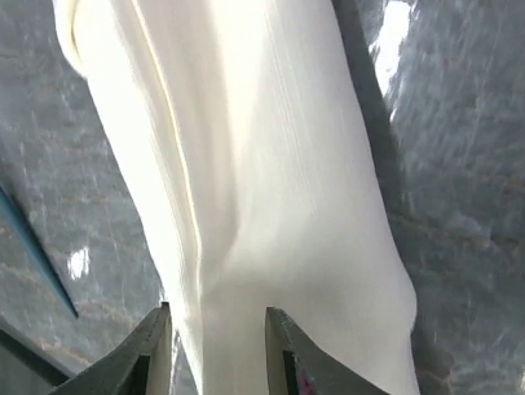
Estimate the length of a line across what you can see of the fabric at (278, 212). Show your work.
True size: about 7.3 cm
Opposite edges: (150, 250), (376, 185)
Size in the image = sqrt((376 - 150)^2 + (250 - 185)^2) = 235 px
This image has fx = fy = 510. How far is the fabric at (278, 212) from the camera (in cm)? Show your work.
Distance = focal length * true size / size in the image = 510 * 7.3 / 235 = 15.8 cm
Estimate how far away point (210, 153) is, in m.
0.15
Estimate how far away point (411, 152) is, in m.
0.14
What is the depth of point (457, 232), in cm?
14.2
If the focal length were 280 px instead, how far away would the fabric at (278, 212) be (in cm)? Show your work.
Distance = focal length * true size / size in the image = 280 * 7.3 / 235 = 8.7 cm
